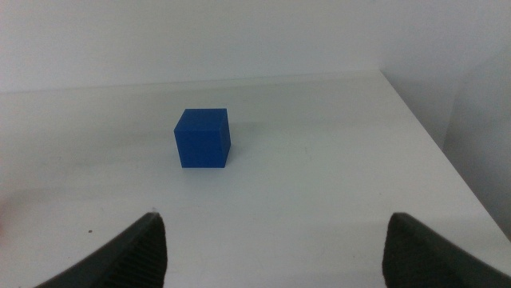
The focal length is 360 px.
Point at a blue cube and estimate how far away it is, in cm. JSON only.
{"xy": [201, 131], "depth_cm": 38.3}
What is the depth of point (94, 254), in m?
0.09
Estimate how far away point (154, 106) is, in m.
0.56
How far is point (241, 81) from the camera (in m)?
0.62
